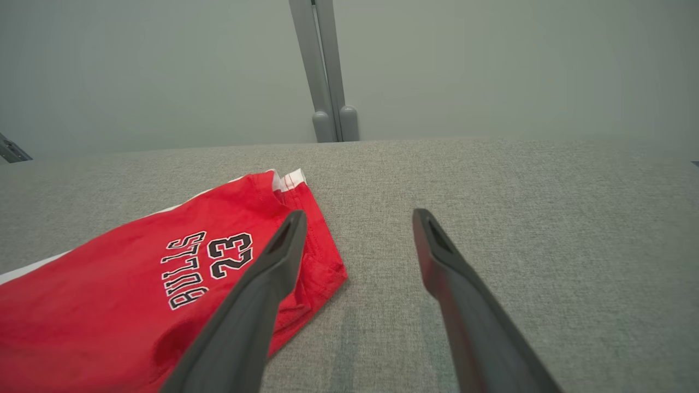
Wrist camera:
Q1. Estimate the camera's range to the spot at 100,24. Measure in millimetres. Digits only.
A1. 485

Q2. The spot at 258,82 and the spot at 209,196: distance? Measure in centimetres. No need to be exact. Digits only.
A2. 40

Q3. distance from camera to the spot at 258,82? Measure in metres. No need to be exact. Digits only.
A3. 0.55

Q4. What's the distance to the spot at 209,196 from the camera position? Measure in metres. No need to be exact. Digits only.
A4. 0.22

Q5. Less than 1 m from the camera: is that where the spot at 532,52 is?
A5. yep

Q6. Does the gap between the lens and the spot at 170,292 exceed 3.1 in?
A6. yep

